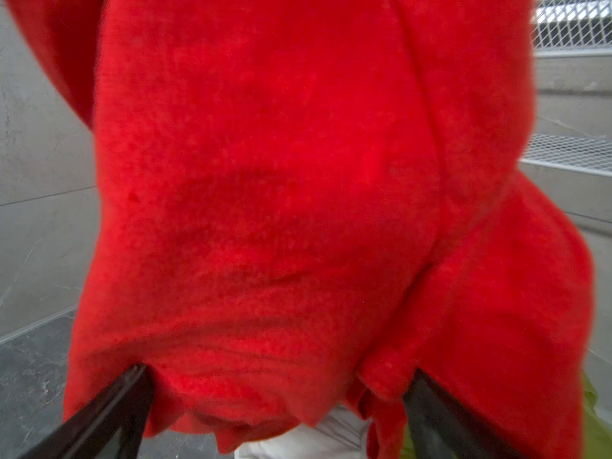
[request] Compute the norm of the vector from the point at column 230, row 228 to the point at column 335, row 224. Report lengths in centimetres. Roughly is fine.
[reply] 3
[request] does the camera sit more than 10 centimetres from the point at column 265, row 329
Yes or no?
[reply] no
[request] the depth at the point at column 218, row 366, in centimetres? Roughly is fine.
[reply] 8
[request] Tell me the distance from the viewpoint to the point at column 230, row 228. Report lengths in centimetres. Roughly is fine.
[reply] 6
